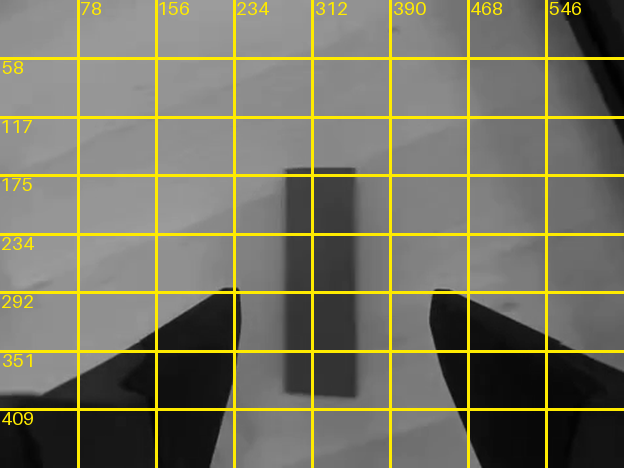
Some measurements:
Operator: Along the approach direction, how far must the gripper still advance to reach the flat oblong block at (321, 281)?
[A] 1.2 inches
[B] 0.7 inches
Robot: [B]
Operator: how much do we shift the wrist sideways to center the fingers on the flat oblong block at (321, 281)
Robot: Left by 0.2 inches.
